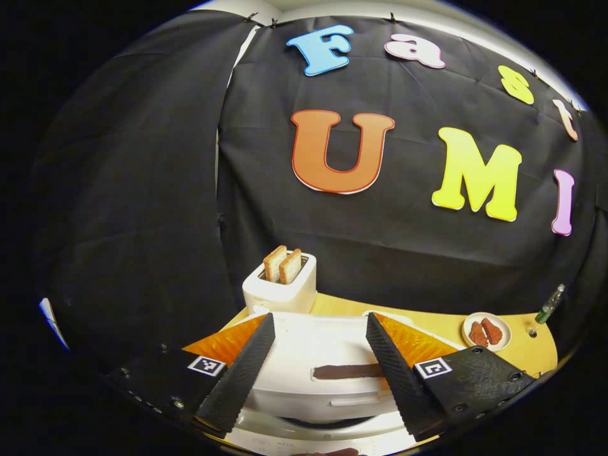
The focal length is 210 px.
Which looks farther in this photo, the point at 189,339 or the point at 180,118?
the point at 189,339

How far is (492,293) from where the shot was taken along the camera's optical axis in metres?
0.48

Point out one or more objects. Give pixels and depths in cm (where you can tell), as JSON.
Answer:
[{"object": "white toaster", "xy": [280, 288], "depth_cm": 38.1}, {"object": "lid", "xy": [318, 352]}, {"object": "green-capped bottle", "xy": [550, 305]}]

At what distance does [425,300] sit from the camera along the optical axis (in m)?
0.58

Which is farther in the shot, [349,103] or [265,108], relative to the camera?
[265,108]

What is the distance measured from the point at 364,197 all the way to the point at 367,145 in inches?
7.11

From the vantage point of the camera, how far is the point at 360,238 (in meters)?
0.60

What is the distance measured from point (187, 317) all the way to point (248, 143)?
0.78 m

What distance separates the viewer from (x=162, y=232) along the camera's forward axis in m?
0.54

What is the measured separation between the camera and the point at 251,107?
22.71 inches

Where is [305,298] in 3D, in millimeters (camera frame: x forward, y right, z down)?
(451, 0, 189)

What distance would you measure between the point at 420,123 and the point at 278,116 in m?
0.46

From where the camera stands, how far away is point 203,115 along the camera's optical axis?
0.53 m

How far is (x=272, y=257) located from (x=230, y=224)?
1.141ft

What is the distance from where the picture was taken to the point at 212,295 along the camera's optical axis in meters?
0.72

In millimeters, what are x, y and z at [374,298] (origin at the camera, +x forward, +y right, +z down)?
(635, 241, 283)

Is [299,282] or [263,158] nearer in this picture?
[299,282]

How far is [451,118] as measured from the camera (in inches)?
16.62
